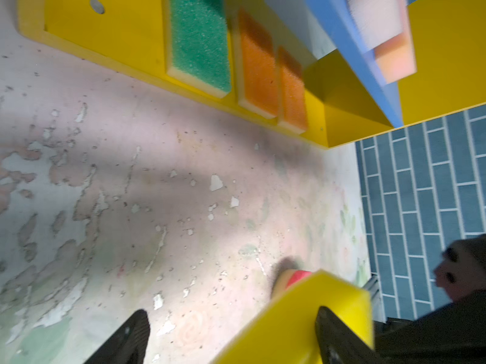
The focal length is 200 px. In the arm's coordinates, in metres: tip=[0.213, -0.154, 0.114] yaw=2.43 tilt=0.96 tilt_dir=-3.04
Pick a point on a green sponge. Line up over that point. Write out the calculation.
Green sponge: pixel (196, 32)
Spot straight below the gripper: (135, 282)
Offset right in the image ~ 0.027 m
Offset up in the image ~ 0.218 m
Image right, in the arm's axes = (cos(yaw), sin(yaw)) = (cos(2.43), sin(2.43)) = (-0.757, 0.653)
Image up, in the arm's axes = (-sin(yaw), cos(yaw)) = (-0.653, -0.757)
Move = offset right * image right + offset up * image up = 0.027 * (-0.757, 0.653) + 0.218 * (-0.653, -0.757) = (-0.163, -0.147) m
New position = tip + move = (0.213, -0.154) + (-0.163, -0.147) = (0.050, -0.301) m
Distance to move = sqrt((-0.163)**2 + (-0.147)**2) = 0.219 m
Already lined up (within 0.02 m)? 0.219 >= 0.02, so no
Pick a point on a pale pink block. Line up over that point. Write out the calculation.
Pale pink block: pixel (395, 52)
Spot straight below the gripper: (135, 282)
Offset right in the image ~ 0.192 m
Offset up in the image ~ 0.217 m
Image right, in the arm's axes = (cos(yaw), sin(yaw)) = (cos(2.43), sin(2.43)) = (-0.757, 0.653)
Image up, in the arm's axes = (-sin(yaw), cos(yaw)) = (-0.653, -0.757)
Move = offset right * image right + offset up * image up = 0.192 * (-0.757, 0.653) + 0.217 * (-0.653, -0.757) = (-0.287, -0.039) m
New position = tip + move = (0.213, -0.154) + (-0.287, -0.039) = (-0.074, -0.193) m
Distance to move = sqrt((-0.287)**2 + (-0.039)**2) = 0.290 m
Already lined up (within 0.02 m)? 0.290 >= 0.02, so no
